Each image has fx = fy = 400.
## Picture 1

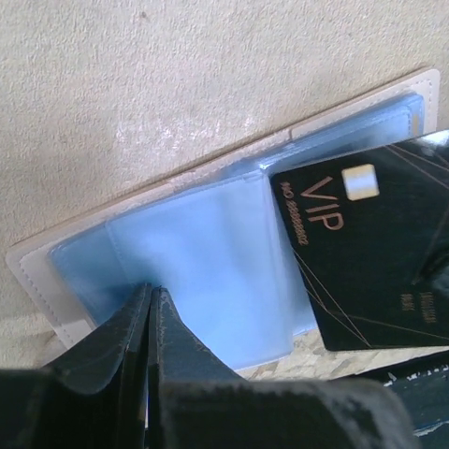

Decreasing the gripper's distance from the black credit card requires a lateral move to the right.
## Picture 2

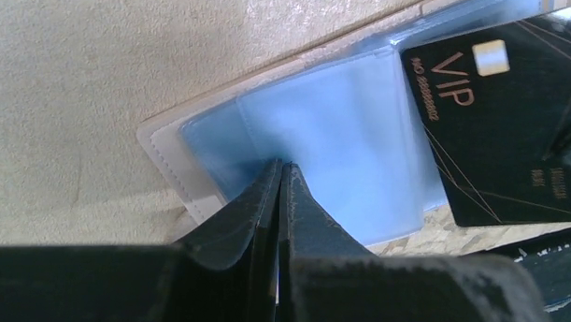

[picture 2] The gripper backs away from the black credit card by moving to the left.
